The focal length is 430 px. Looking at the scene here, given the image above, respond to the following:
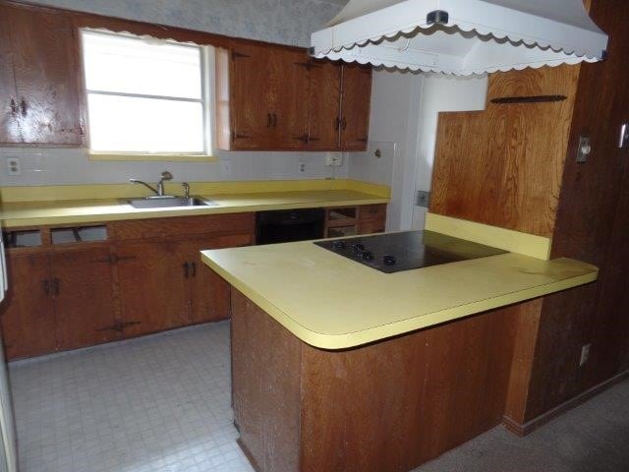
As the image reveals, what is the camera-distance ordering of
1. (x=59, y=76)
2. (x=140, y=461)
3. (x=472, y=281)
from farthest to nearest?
(x=59, y=76) > (x=140, y=461) > (x=472, y=281)

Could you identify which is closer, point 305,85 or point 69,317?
point 69,317

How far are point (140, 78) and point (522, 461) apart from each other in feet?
11.1

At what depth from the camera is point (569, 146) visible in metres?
1.81

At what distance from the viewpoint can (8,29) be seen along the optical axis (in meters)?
2.46

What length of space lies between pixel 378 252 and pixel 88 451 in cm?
159

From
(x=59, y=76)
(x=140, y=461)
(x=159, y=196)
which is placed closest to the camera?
(x=140, y=461)

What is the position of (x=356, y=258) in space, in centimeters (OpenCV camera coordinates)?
(18, 10, 184)

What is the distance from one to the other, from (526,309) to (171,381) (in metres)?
1.95

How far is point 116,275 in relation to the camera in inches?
107

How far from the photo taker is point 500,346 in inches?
76.6

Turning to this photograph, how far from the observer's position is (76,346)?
8.79 feet

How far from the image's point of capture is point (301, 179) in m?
4.02

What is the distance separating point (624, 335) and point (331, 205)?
2.10 m

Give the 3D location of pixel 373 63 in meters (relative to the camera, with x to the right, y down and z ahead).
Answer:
(0.26, -0.75, 1.85)

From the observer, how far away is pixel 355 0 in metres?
1.45

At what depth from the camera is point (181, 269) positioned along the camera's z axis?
2.95 m

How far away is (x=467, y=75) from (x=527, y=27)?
0.97 m

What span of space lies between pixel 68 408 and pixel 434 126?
3032 mm

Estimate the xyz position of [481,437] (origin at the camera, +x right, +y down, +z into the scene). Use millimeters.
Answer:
(795, 959, 2035)

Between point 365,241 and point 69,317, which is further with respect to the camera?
point 69,317

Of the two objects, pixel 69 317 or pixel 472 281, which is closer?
pixel 472 281

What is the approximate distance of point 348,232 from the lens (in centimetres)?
369
